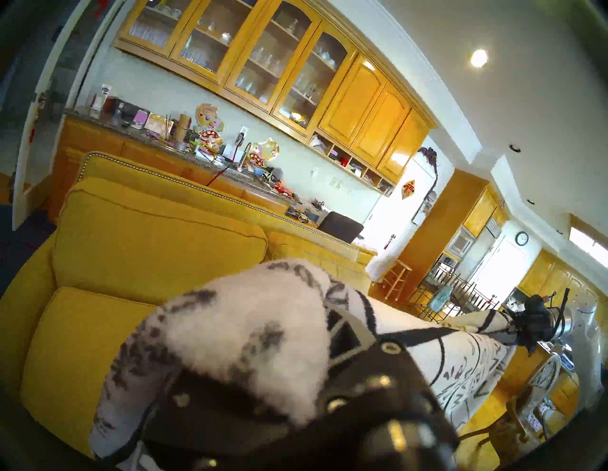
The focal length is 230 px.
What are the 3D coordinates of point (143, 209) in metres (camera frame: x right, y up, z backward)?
(-0.472, 0.079, -0.630)

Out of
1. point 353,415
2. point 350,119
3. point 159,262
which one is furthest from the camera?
point 350,119

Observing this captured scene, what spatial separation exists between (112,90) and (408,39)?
99.80 inches

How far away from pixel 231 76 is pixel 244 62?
143mm

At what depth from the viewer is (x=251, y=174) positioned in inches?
81.67

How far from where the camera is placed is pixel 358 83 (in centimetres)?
201.0

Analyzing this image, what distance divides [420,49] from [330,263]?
2197mm

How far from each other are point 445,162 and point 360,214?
1649mm

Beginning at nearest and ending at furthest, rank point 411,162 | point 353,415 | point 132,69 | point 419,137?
point 353,415 → point 132,69 → point 419,137 → point 411,162

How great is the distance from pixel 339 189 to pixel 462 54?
184.8 centimetres

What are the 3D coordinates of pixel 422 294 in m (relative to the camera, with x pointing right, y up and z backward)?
(2.009, -0.986, -3.754)

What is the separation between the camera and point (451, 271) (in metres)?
3.63

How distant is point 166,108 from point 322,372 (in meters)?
2.31

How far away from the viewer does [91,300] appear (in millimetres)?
482

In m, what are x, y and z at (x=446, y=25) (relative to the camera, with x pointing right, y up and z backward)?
(1.079, 1.597, -1.341)

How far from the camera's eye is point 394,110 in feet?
7.52

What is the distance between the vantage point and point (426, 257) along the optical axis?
3.64 metres

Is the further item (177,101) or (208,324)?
(177,101)

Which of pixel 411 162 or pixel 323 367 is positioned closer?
pixel 323 367

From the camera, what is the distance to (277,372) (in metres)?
0.06

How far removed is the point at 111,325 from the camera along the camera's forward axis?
0.46 m

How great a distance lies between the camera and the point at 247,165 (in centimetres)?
217.7

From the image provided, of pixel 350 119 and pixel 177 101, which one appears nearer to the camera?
pixel 177 101
